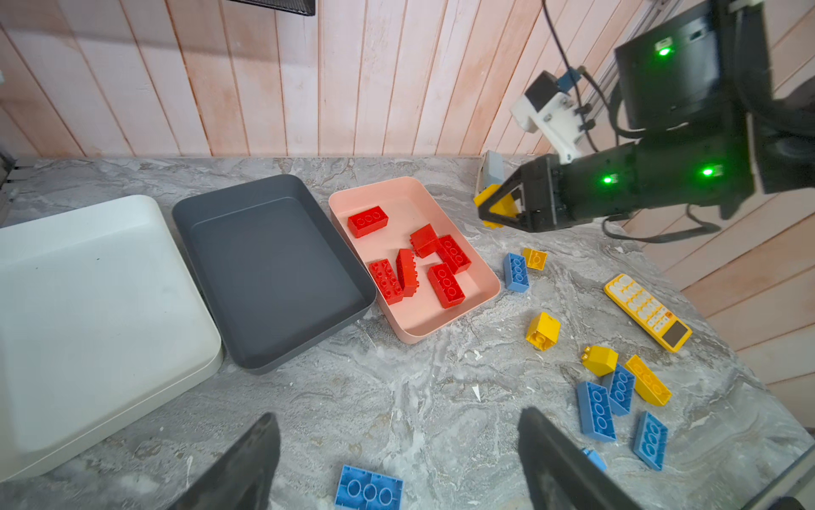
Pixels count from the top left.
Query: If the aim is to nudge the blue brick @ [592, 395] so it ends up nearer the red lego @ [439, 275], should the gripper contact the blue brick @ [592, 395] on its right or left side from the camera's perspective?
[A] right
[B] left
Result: A
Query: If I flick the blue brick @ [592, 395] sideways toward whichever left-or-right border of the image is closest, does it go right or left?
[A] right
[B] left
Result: A
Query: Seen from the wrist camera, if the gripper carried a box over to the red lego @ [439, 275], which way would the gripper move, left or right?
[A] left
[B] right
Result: B
